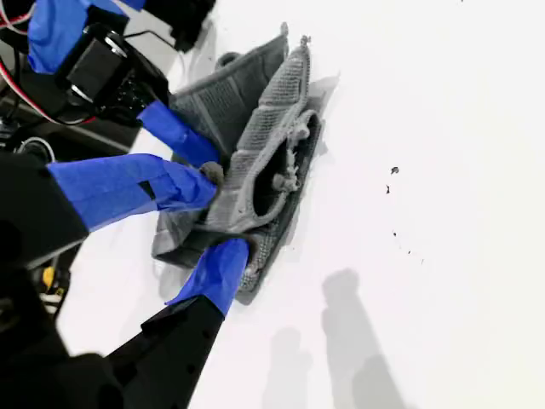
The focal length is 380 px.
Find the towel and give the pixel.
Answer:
(263, 161)

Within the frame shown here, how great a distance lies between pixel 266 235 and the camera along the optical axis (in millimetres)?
180
